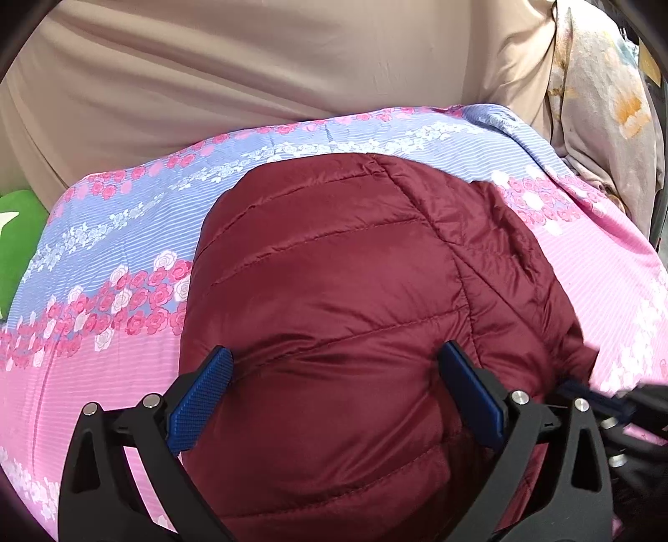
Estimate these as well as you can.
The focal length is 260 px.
please estimate depth for the beige fabric backdrop at 251,63
In centimetres, please. Round it. Don't use digits.
Thirty centimetres
Could you estimate how far the maroon quilted jacket at 334,292 is from the camera in centimetres? Round it. Don't use digits.
Eleven centimetres
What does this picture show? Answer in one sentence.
A folded, maroon quilted item lies on a pink and blue floral cloth, with black gripper fingers with blue pads in front of it and plain beige fabric behind.
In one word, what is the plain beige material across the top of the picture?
Fabric
How far into the scene is the spot at 265,120, counting from the camera in centimetres? Round it. Don't use digits.
Forty centimetres
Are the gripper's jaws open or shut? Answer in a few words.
Open
